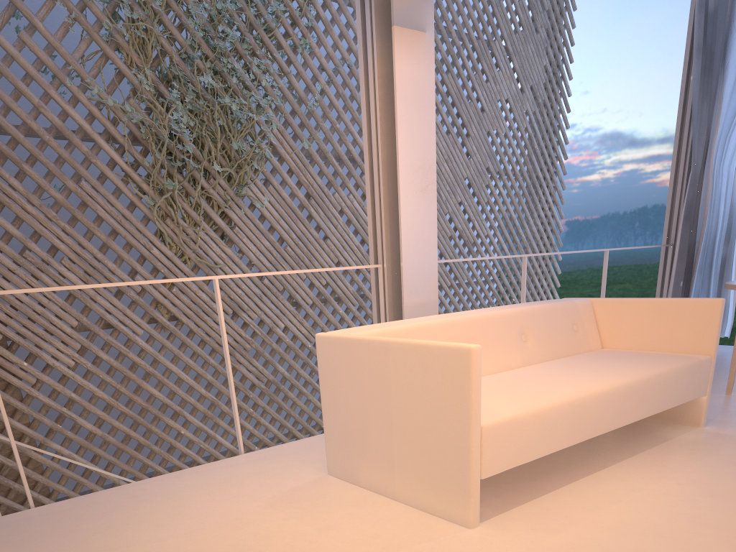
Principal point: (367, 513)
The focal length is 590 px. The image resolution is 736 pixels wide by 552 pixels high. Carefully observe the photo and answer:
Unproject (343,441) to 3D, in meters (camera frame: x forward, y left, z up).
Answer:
(1.42, 0.06, 0.17)

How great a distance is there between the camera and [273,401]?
139 inches

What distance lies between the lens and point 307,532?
3.90 ft

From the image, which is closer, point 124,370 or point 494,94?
point 124,370

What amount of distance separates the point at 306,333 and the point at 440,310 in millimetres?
1261

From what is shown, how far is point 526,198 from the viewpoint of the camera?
4.74 m

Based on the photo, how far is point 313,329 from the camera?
3.56 metres

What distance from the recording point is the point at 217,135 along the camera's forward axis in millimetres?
2878

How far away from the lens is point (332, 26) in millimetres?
3236

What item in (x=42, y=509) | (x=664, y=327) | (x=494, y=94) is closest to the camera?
(x=42, y=509)

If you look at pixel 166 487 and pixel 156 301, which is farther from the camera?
pixel 156 301

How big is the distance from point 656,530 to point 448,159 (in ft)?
12.4

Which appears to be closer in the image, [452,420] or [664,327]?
[452,420]

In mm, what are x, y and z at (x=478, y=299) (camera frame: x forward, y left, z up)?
(4695, -876, 1702)

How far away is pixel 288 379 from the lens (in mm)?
3518

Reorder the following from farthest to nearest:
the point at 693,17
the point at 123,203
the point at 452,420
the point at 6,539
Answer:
the point at 123,203, the point at 693,17, the point at 6,539, the point at 452,420

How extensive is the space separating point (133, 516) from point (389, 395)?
64 centimetres

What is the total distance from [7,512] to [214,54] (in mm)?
2318

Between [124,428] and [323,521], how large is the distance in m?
2.03

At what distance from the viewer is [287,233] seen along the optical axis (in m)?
3.28

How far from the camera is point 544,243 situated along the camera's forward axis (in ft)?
17.1

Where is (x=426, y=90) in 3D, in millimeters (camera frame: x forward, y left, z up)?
(1684, -167, 1206)

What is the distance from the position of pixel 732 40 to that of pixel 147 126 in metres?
2.55
